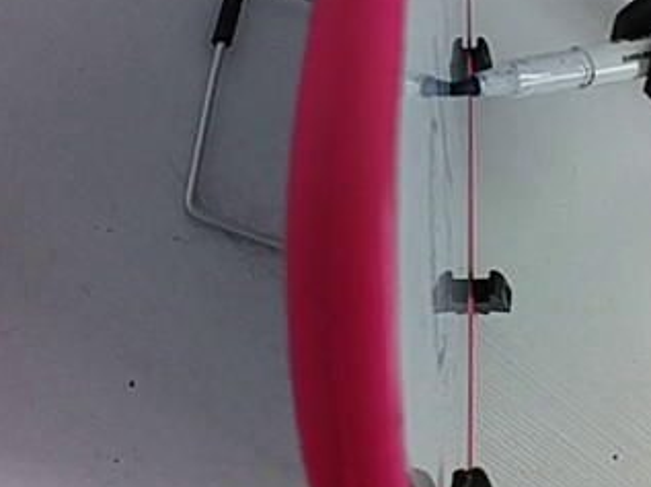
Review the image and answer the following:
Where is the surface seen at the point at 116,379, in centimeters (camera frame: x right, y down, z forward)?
(-8.5, 5.6, 27.3)

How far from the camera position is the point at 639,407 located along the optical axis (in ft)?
1.317

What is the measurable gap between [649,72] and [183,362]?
0.706ft

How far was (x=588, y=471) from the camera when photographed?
0.365 m

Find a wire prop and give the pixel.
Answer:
[231,7]

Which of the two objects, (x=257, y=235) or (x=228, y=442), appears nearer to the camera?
(x=228, y=442)

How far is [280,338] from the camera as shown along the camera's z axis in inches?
12.32

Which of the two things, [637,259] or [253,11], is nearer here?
[253,11]

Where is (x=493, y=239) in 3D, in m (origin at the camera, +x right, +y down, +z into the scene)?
(0.097, -0.002, 0.396)

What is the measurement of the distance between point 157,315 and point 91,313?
2.8 cm

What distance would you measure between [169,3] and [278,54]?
6.6cm

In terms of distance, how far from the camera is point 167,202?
31.1cm

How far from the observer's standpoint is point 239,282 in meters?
0.314

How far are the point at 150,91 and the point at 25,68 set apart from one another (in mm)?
62

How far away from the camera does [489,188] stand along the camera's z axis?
0.409m

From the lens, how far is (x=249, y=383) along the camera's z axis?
0.980 ft

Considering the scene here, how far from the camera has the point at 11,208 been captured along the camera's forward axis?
27.5 cm

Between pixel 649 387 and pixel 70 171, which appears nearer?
pixel 70 171
